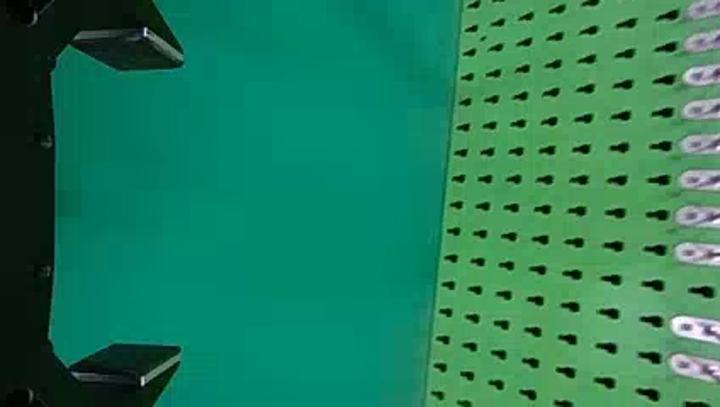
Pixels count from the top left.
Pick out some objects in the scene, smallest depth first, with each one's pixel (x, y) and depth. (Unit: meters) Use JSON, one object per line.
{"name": "silver metal strip", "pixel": [685, 365], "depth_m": 0.484}
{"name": "silver metal strip", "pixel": [688, 328], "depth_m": 0.487}
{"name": "green perforated board", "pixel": [561, 280], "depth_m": 0.578}

